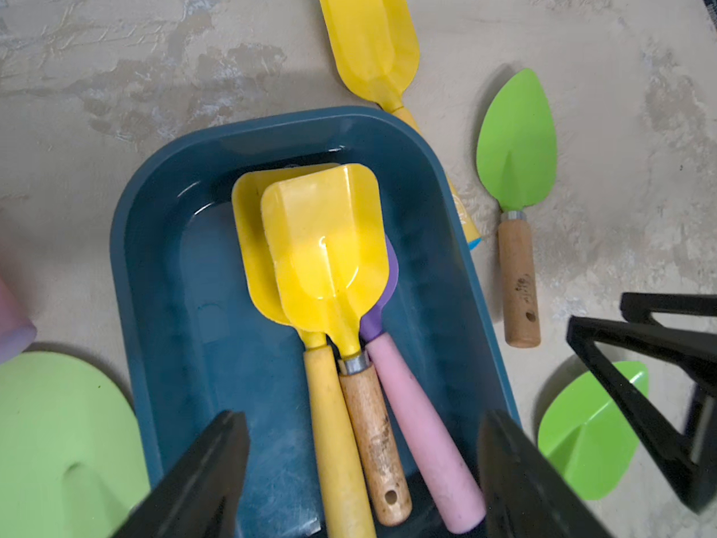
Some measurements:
The pink handle is roughly 2cm across.
By my estimate, the pink handle is 21cm from the camera.
Straight-line distance, the box at x=190, y=318 to the pink handle at x=422, y=437: 14cm.
The camera is separated from the box by 22cm.
